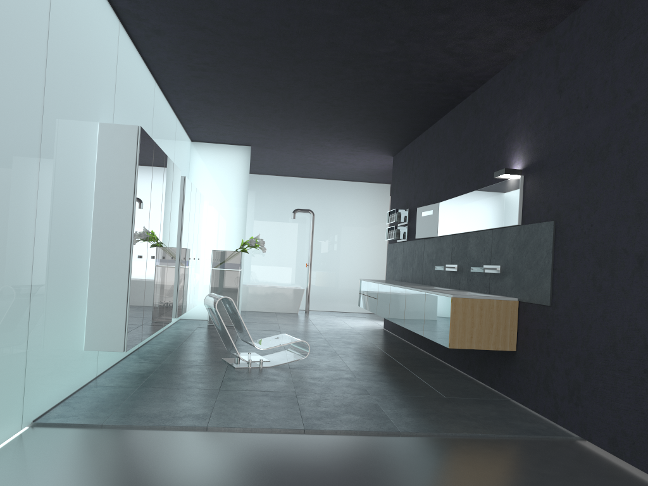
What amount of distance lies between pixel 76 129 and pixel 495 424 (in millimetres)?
4472

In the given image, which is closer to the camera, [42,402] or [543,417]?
[42,402]

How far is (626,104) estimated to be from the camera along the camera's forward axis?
4.33 m

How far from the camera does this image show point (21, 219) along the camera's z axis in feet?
12.7

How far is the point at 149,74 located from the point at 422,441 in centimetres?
590

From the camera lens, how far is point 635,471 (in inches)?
157

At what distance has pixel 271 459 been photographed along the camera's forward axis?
3.81m

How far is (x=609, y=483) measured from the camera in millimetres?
3724

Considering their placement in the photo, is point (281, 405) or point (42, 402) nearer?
point (42, 402)

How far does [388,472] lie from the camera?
3688 mm

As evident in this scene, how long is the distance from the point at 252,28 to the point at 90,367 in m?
3.90

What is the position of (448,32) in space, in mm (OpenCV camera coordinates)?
(1284, -2299, 5793)

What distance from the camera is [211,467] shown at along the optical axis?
3582mm

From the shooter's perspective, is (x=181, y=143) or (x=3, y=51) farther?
(x=181, y=143)

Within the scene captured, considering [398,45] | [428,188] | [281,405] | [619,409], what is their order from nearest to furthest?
[619,409] → [281,405] → [398,45] → [428,188]

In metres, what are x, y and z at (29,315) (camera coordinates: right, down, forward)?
(-2.14, 0.44, 4.08)

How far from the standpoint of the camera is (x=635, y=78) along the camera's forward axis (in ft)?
13.9

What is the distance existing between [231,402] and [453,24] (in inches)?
168

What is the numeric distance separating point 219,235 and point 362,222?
17.8 ft

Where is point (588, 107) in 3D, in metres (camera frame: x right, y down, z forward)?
(2.29, -1.28, 4.85)

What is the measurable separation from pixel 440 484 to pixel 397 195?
28.4ft

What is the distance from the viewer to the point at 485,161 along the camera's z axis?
23.3 ft

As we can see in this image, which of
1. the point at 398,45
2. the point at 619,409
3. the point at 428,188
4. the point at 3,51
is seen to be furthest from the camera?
the point at 428,188
